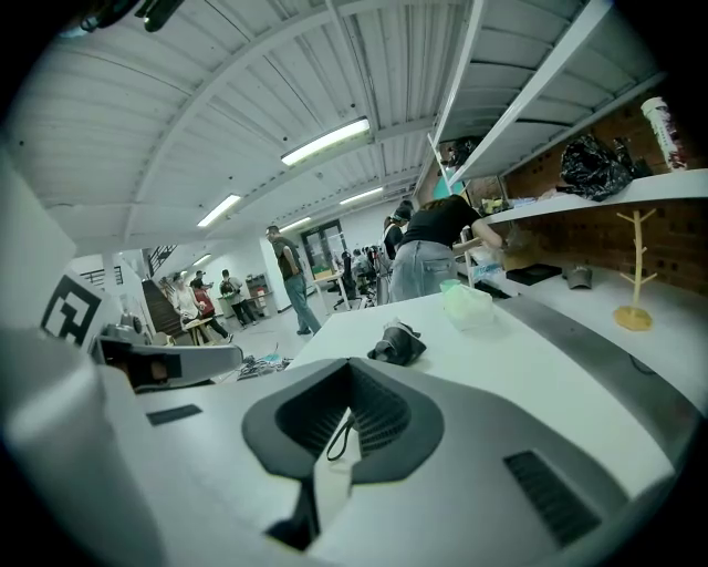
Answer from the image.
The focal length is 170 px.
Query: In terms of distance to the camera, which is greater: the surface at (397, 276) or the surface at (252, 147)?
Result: The surface at (252, 147)
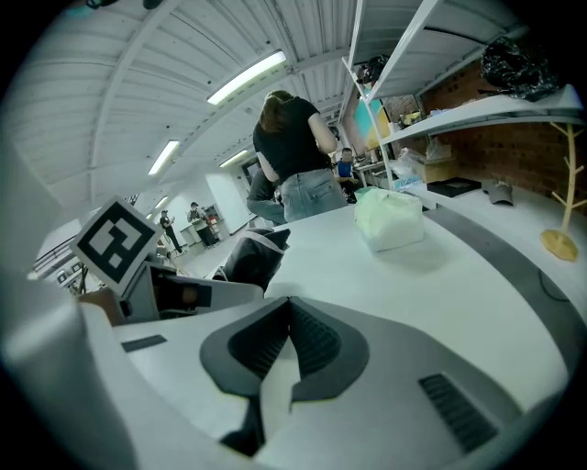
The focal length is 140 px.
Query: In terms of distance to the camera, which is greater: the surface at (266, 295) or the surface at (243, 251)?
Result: The surface at (266, 295)
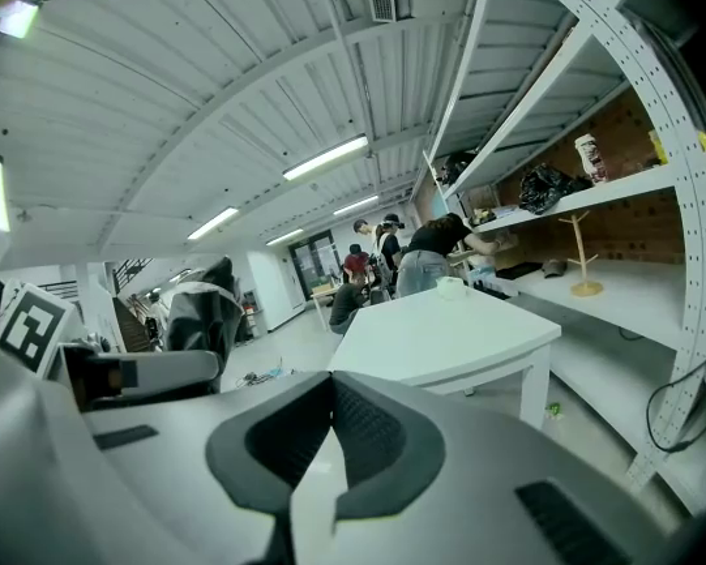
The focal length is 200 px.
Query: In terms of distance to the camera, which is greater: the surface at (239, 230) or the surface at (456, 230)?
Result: The surface at (239, 230)
